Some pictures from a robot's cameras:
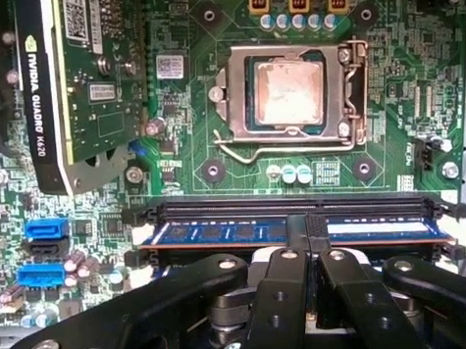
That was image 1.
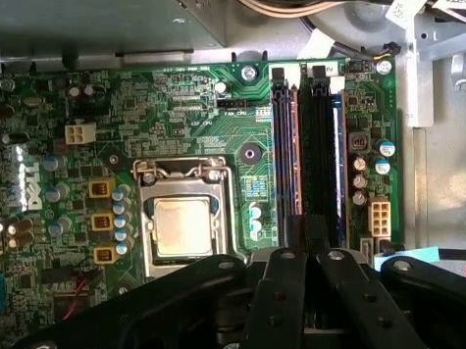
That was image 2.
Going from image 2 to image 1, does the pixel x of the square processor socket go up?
yes
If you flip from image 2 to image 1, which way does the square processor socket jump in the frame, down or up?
up
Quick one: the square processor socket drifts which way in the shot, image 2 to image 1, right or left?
right
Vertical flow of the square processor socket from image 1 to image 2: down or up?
down
